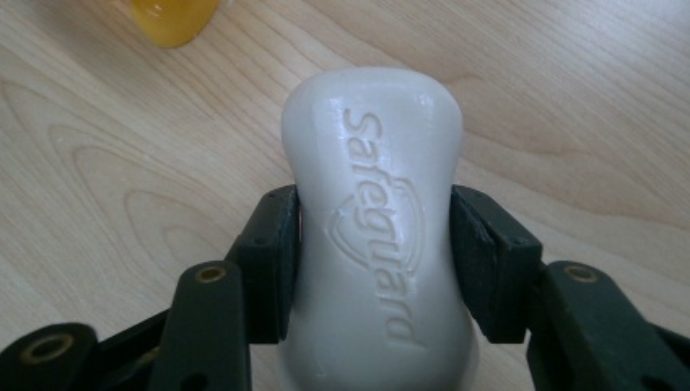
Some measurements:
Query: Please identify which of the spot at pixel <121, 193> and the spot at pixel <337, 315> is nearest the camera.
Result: spot at pixel <337, 315>
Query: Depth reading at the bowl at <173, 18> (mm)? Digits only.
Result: 140
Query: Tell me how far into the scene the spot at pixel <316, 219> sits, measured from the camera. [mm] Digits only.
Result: 74
